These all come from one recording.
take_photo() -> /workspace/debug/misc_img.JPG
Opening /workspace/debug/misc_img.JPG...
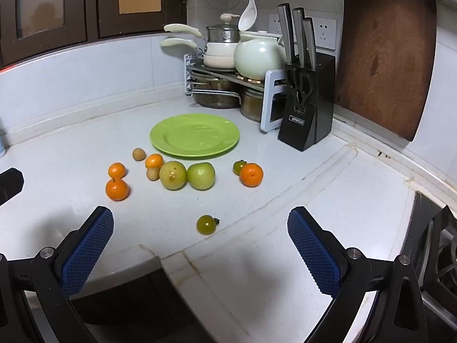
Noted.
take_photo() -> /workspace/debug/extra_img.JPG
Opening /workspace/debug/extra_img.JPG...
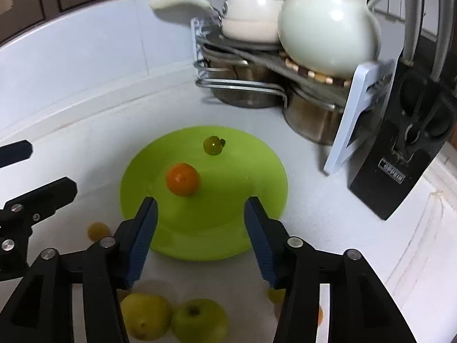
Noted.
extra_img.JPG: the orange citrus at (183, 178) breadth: 43 mm
